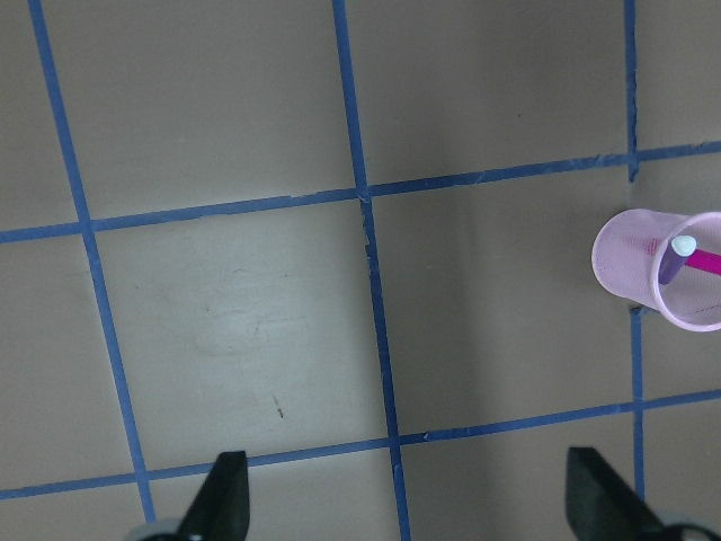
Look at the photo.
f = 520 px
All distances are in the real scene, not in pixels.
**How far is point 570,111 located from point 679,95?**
About 3.9 in

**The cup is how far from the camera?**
About 16.8 in

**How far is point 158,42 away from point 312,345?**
About 11.3 in

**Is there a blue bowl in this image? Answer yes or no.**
No

